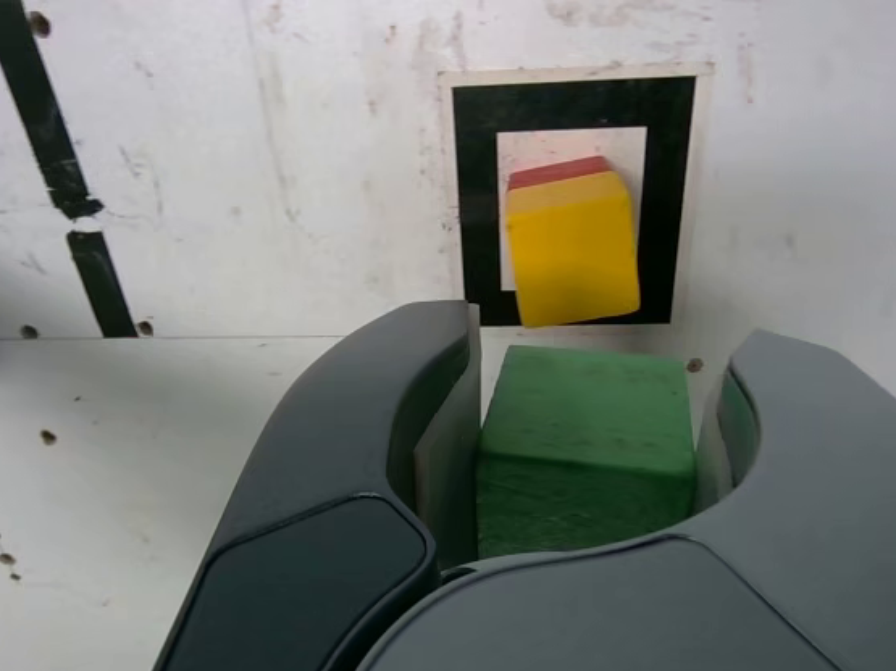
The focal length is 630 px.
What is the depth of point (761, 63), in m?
0.243
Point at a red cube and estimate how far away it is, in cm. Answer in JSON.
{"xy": [557, 170], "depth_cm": 25.5}
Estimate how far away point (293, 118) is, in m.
0.267
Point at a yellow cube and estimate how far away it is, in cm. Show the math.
Location: (575, 250)
Endpoints: (510, 252), (634, 231)
Size in pixels = √((634 - 510)² + (252 - 231)²) = 126 px
Actual size ≈ 4.4 cm
Depth = focal length × actual size / size in pixels = 630 × 4.4 / 126 = 22.0 cm
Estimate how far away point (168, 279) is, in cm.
30.9
